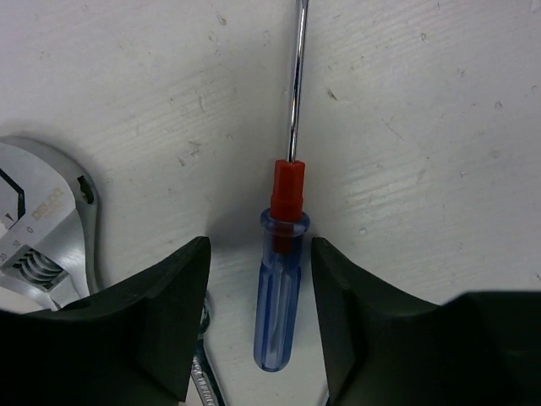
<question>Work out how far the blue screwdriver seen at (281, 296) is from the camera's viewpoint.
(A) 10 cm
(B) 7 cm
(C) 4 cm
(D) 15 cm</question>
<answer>(D)</answer>
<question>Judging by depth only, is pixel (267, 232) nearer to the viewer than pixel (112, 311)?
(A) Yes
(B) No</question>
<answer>(B)</answer>
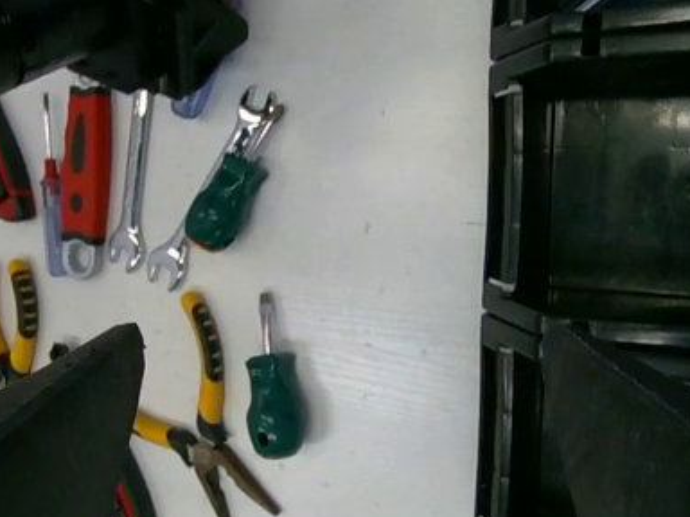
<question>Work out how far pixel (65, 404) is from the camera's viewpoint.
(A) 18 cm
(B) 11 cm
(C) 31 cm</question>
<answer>(B)</answer>
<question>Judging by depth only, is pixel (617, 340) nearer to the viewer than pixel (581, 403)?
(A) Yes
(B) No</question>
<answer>(B)</answer>
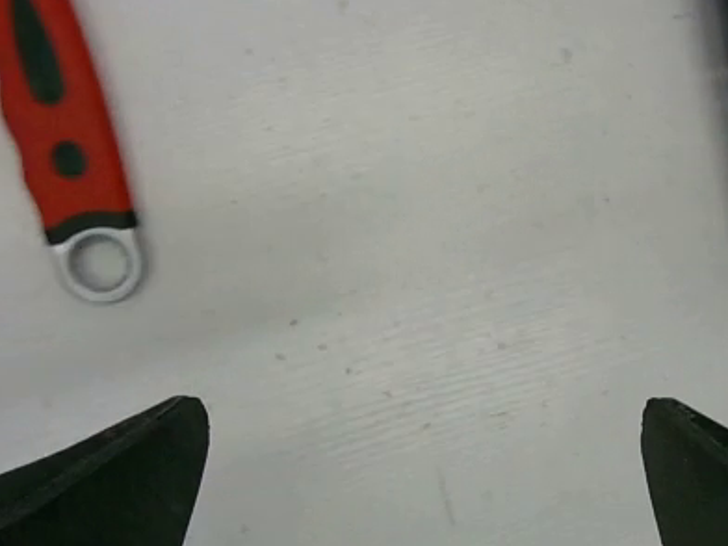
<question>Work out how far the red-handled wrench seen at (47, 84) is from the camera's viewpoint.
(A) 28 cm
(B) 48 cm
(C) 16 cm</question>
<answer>(A)</answer>
